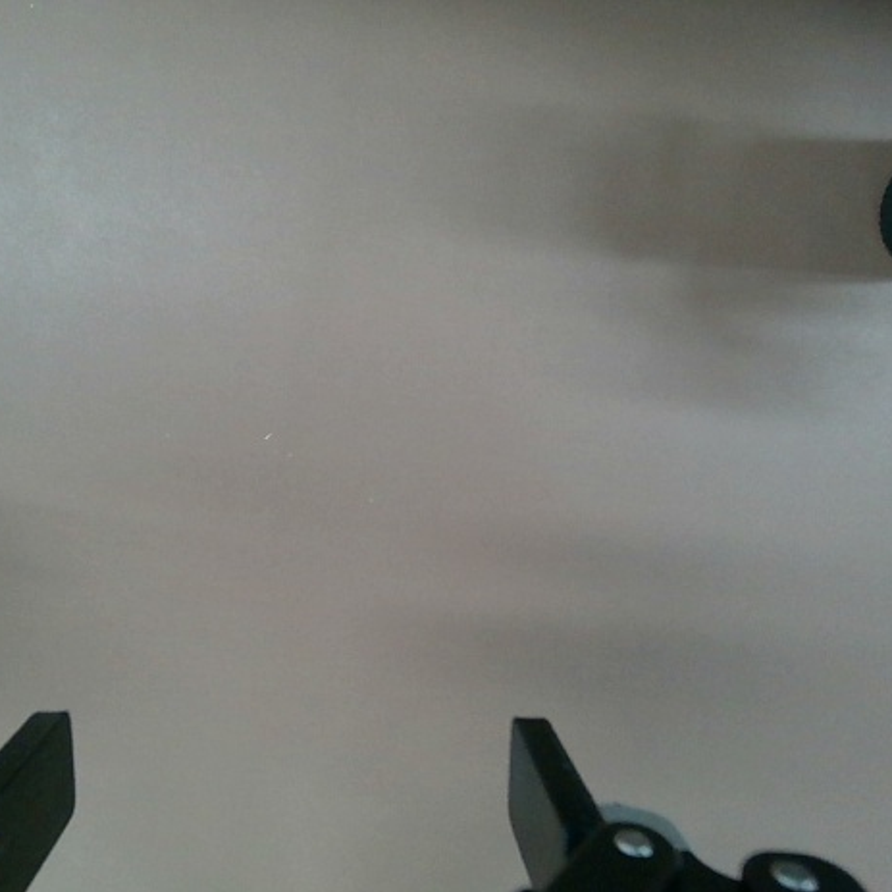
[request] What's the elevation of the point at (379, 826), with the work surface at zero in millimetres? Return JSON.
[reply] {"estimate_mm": 0}
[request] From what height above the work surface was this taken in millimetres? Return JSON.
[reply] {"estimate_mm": 559}
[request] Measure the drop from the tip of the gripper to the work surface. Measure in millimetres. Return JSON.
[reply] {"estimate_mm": 408}
